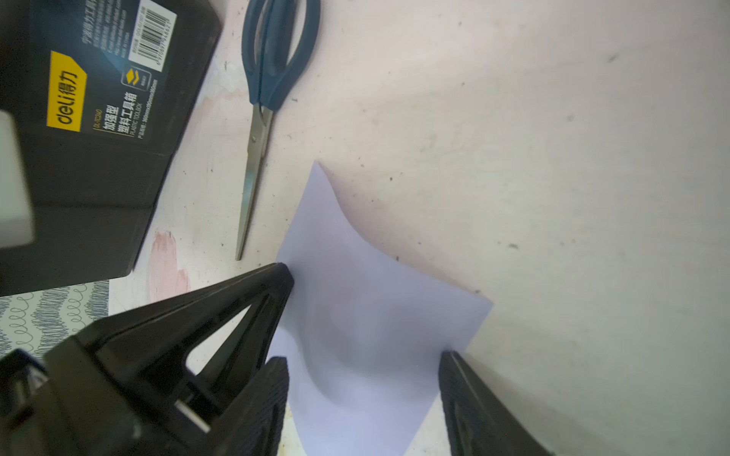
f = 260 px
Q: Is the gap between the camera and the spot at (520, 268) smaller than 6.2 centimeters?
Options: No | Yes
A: No
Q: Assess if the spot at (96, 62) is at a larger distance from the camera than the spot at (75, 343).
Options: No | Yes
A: Yes
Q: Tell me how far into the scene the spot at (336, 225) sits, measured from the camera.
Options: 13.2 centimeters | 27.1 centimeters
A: 13.2 centimeters
